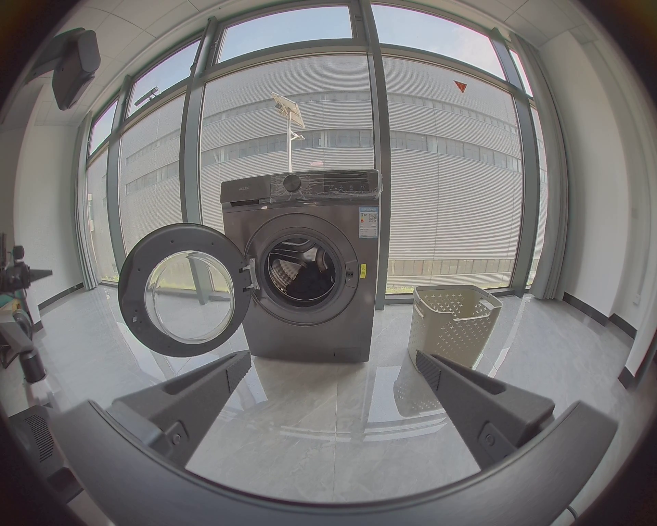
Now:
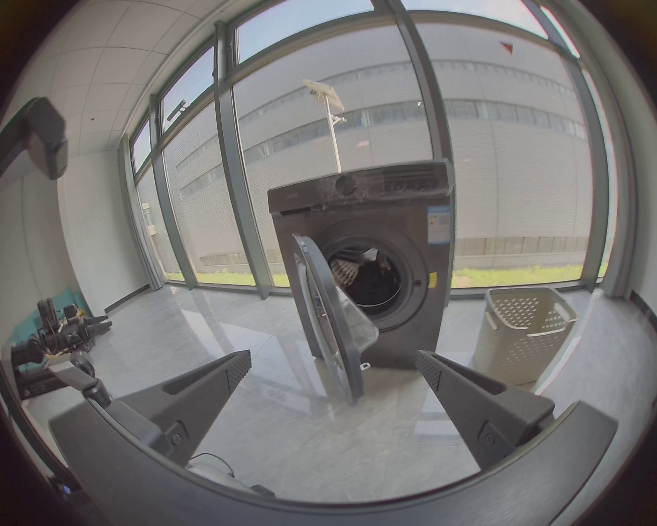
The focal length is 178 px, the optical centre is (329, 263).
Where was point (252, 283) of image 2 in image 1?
[191, 287]
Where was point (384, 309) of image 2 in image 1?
[320, 302]
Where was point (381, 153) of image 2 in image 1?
[328, 169]
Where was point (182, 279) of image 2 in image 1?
[116, 281]
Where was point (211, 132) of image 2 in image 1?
[171, 127]
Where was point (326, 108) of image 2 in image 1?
[288, 123]
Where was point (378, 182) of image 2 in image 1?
[319, 183]
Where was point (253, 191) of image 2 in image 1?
[203, 195]
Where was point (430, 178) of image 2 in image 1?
[363, 183]
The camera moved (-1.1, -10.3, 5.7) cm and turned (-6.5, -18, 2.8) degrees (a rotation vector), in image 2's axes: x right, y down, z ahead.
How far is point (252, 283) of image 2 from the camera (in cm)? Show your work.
In image 1: (191, 287)
Lens distortion: too large to triangulate
Depth by eye ≈ 177.5 cm
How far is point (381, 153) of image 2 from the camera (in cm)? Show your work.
In image 1: (328, 169)
Lens distortion: too large to triangulate
Depth by eye ≈ 95.4 cm
